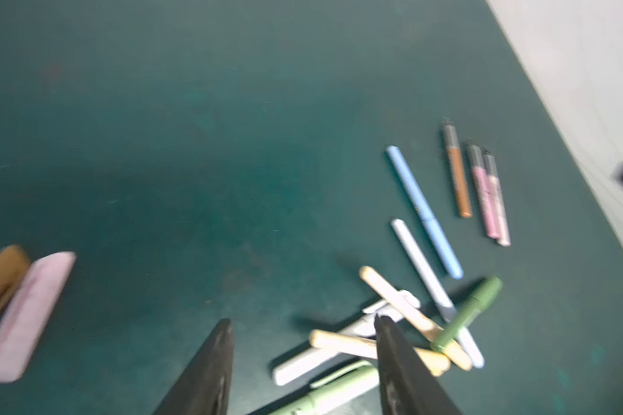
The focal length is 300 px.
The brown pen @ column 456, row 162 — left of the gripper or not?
No

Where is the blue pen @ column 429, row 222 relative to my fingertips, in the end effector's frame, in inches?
Move the gripper 5.2 inches right, 3.9 inches down and 7.4 inches forward.

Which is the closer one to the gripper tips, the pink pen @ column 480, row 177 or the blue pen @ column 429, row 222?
The blue pen — that one's closer.

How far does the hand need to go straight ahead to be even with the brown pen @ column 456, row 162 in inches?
Roughly 10.5 inches.

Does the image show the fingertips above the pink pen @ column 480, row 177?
No.

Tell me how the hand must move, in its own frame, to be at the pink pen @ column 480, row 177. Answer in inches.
Using the gripper's own axes, the move from the fingertips to the pink pen @ column 480, row 177 is 8.9 inches right, 3.7 inches down and 10.5 inches forward.

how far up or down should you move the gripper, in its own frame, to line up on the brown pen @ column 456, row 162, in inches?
Move 2.9 inches down.

